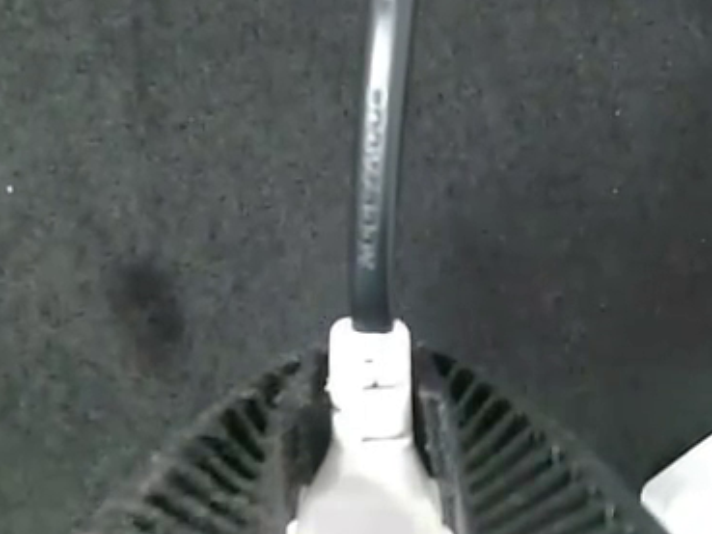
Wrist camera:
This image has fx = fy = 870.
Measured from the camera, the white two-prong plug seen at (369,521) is 12 cm away.
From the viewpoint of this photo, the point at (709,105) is 15 cm away.
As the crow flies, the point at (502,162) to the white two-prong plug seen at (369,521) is 7 cm.
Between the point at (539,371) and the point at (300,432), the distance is 6 cm.
